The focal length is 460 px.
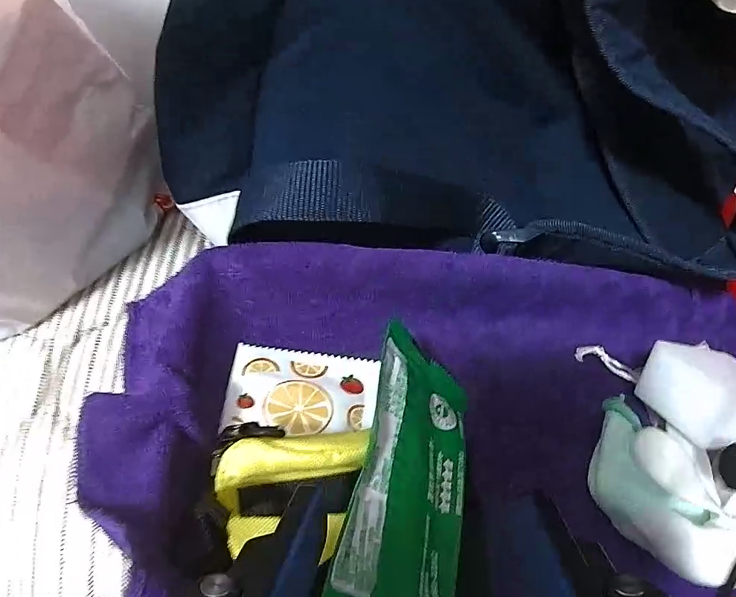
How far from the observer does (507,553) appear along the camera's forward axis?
15.1 centimetres

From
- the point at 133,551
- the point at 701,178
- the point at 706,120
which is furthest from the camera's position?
the point at 701,178

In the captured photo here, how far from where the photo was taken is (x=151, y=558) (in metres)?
0.103

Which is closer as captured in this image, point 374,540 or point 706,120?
point 374,540

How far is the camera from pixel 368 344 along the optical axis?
0.689 ft

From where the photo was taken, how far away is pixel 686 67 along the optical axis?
203 mm

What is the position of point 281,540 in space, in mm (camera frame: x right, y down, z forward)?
(-20, 51, 87)

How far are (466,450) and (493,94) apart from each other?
19.9 centimetres

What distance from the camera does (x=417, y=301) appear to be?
0.215m

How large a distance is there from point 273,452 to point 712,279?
27.8 cm

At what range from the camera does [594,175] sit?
0.251 meters

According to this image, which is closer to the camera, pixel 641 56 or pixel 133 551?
pixel 133 551

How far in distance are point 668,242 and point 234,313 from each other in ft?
0.791

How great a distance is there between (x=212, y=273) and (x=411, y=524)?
0.134 metres

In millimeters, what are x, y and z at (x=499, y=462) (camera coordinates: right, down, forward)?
(56, 69, 180)

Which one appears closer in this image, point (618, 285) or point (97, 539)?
point (97, 539)

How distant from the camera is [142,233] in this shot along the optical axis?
0.253 m

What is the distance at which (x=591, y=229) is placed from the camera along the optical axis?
211 millimetres

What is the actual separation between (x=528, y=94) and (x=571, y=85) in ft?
0.097

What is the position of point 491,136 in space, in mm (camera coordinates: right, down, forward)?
(68, -97, 248)

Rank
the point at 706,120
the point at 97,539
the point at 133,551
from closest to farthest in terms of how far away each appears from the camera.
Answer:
1. the point at 133,551
2. the point at 97,539
3. the point at 706,120

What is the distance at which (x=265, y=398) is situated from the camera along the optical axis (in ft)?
0.605

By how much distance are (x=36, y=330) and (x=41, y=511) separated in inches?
4.21
